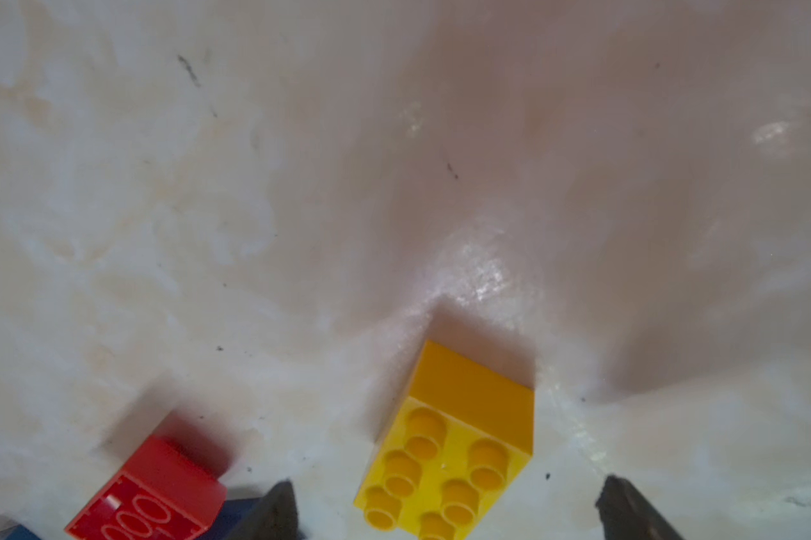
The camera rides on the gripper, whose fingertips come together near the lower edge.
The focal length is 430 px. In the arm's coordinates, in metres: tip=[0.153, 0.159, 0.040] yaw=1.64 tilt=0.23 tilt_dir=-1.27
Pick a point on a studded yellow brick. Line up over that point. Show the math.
Studded yellow brick: at (461, 398)
Where the gripper would land: (453, 460)
Error right in the image ≈ 0.001 m
Error up in the image ≈ 0.013 m
Image right, in the arm's axes = (cos(yaw), sin(yaw)) = (cos(1.64), sin(1.64)) = (-0.069, 0.998)
Image up, in the arm's axes = (-sin(yaw), cos(yaw)) = (-0.998, -0.069)
Move = error right × image right + error up × image up = 0.001 × (-0.069, 0.998) + 0.013 × (-0.998, -0.069) = (-0.013, 0.000) m
New position = tip + move = (0.153, 0.159) + (-0.013, 0.000) = (0.140, 0.159) m
Length of the move = √((-0.013)² + 0.000²) = 0.013 m
Lined up already (within 0.02 m)? 0.013 < 0.02, so yes
